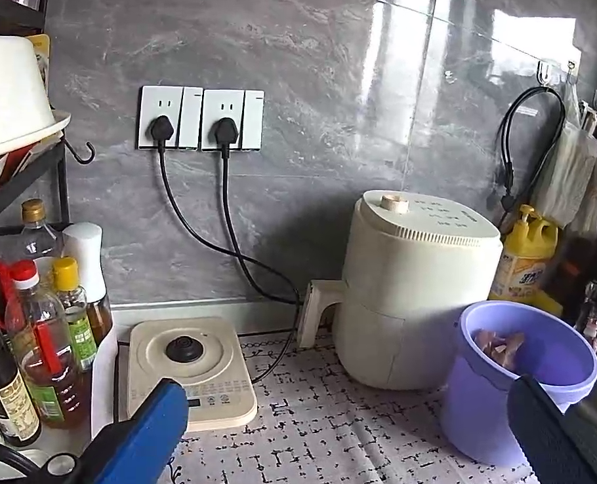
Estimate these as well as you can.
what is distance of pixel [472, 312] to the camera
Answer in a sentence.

In this image, the depth of pixel [472, 312] is roughly 48.6 cm.

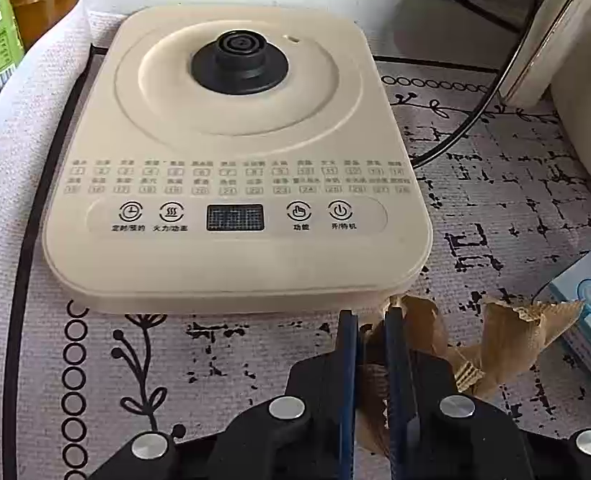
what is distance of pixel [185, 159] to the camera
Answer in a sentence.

In this image, the depth of pixel [185, 159] is roughly 19.8 cm.

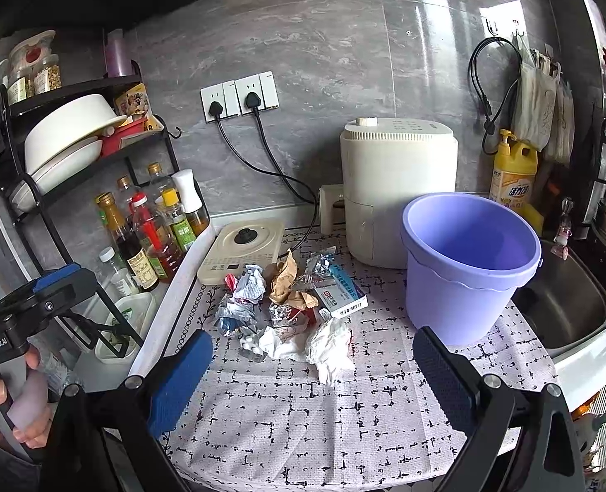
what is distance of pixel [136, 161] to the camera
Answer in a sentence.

In this image, the depth of pixel [136, 161] is roughly 56.7 cm.

